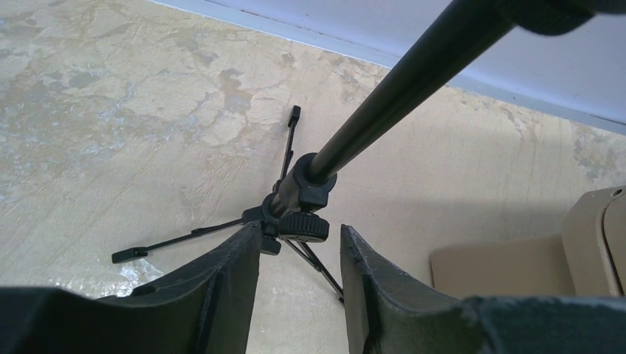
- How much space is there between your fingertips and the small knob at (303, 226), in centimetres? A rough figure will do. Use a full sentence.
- Distance from the claw tips to the small knob at (303, 226) is estimated at 1 centimetre.
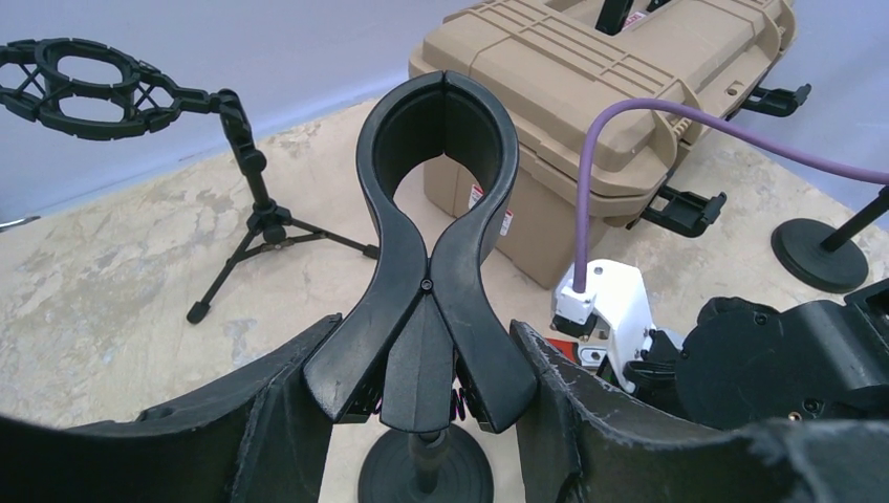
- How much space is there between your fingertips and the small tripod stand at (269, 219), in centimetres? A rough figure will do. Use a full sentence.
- Distance from the claw tips to the small tripod stand at (269, 219) is estimated at 34 centimetres.
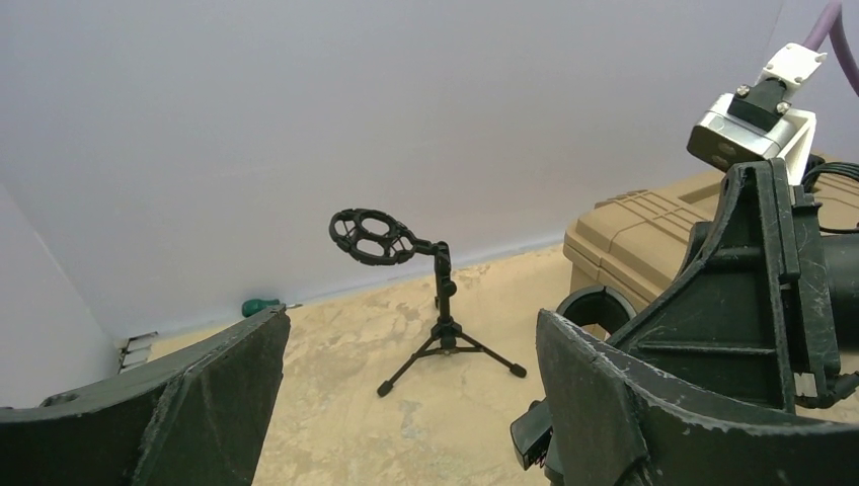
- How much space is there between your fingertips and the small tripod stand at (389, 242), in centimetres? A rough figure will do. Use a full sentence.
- Distance from the claw tips to the small tripod stand at (389, 242) is estimated at 35 centimetres.
